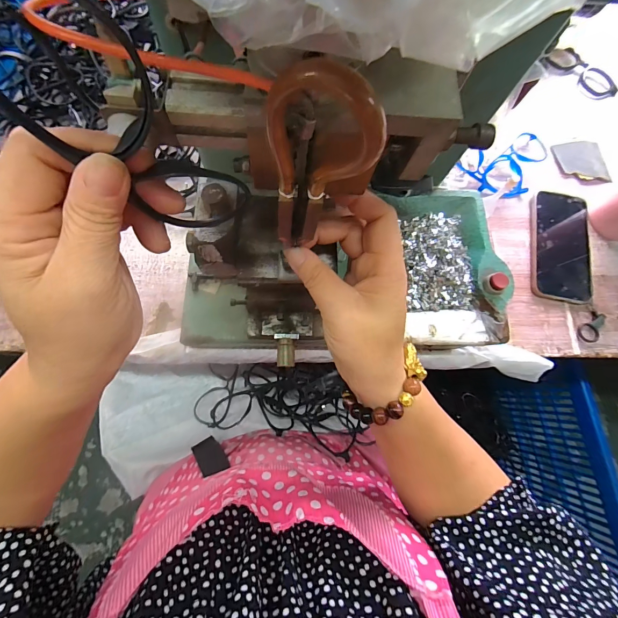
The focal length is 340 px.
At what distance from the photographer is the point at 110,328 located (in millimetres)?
162

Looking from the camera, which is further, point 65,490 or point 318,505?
point 65,490

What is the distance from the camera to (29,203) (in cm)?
13.1

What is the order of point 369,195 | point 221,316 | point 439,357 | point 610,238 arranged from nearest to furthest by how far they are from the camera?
point 369,195 → point 221,316 → point 439,357 → point 610,238

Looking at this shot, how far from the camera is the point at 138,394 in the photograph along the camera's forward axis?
56.1cm

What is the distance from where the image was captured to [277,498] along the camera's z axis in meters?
0.275

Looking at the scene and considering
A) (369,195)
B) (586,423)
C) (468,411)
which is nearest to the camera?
(369,195)

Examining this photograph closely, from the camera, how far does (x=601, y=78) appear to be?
0.554 meters

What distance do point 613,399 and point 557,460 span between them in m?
0.576

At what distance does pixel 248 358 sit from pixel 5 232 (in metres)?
0.311

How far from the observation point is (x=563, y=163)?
522 mm

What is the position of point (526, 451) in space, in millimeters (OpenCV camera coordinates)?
(604, 387, 1009)

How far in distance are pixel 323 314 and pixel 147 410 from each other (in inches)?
17.28

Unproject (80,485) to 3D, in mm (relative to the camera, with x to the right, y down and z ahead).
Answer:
(-679, 512, 1044)

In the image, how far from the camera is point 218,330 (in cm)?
38.5

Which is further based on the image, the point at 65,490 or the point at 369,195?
the point at 65,490

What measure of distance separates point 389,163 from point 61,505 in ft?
4.157

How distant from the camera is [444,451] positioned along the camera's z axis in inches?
10.52

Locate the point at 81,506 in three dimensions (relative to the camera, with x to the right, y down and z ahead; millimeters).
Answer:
(-666, 564, 1033)

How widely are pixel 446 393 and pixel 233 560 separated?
0.807 metres

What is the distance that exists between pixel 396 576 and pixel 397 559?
11 mm

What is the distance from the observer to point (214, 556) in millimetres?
239
